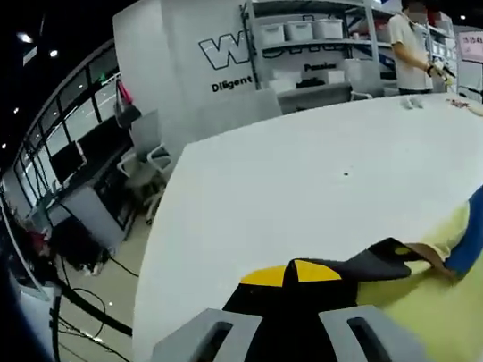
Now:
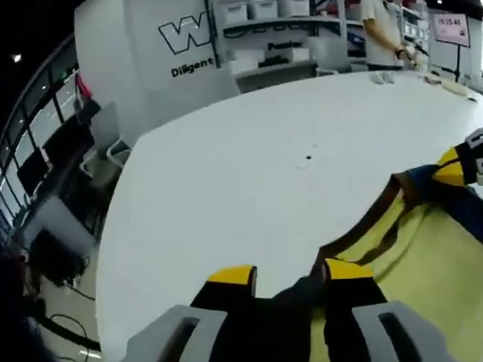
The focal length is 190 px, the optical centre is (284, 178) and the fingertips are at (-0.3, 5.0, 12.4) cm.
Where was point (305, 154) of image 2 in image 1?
[343, 170]
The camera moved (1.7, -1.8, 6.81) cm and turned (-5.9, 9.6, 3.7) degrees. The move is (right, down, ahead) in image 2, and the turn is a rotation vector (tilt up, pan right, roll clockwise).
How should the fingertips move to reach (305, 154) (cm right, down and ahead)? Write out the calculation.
In image 1: (343, 170)
Lens distortion: small
Without the rotation = (343, 170) rotated by (5.9, -9.6, -3.7) degrees = (309, 148)
Parallax in y = 148 - 154 = -6 px, too small to triangulate
Depth ~ 36.6 cm
Right of the camera = (x - centre x) * depth / focal length = (305 - 284) * 36.6 / 190 = 4.0 cm
Down from the camera = (y - centre y) * depth / focal length = (154 - 178) * 36.6 / 190 = -4.6 cm
Offset = (right, down, depth) - fingertips = (4.0, -4.6, 36.6) - (-0.3, 5.0, 12.4) = (4.3, -9.6, 24.2) cm
Between the fingers? no
